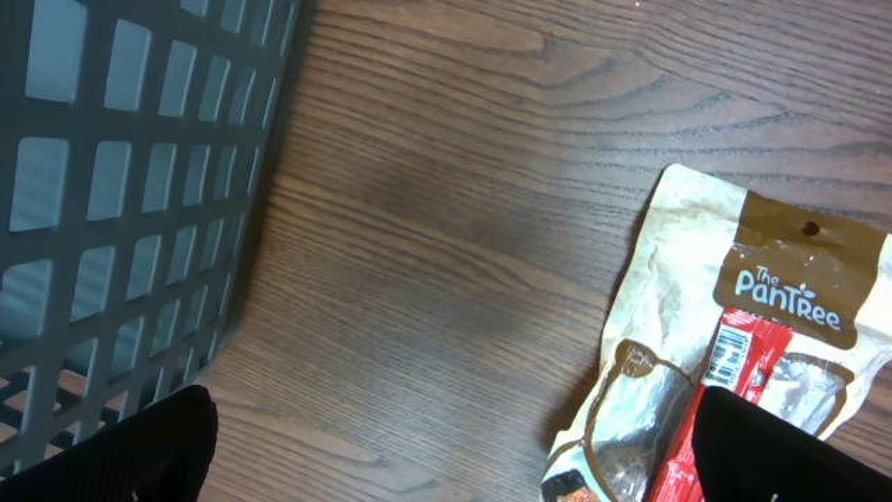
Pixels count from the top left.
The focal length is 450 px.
Q: Needed: the hand-frame displacement taking the fingertips to the grey basket at (141, 81). (in centimetres) Format: JSON Positive means right and down and forward.
A: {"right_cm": -9, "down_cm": -6, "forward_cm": 7}
